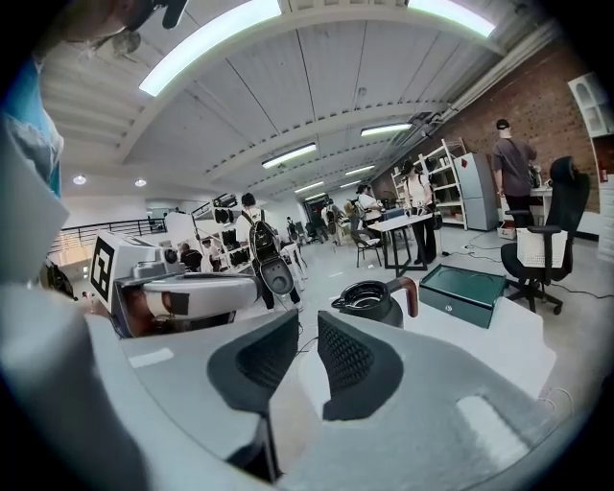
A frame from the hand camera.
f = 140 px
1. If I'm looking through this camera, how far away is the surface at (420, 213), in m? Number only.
1.61
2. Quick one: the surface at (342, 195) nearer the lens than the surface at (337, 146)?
No
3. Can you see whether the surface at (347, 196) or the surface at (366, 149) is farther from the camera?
surface at (347, 196)
